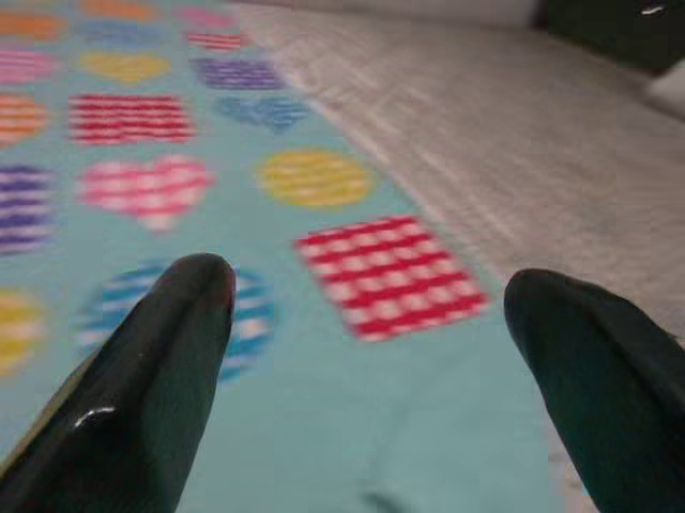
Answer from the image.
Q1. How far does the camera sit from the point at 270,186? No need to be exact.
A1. Roughly 48 cm

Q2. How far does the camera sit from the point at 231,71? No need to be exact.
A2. Roughly 75 cm

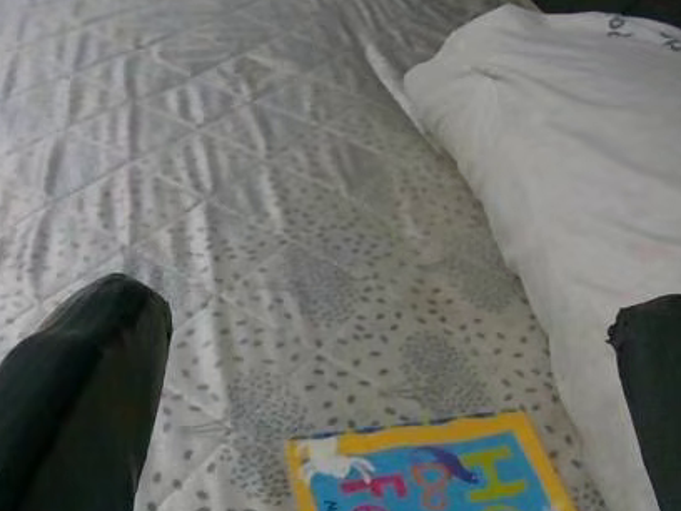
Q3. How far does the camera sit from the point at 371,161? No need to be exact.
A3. Roughly 76 cm

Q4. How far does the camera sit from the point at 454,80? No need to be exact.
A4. Roughly 72 cm

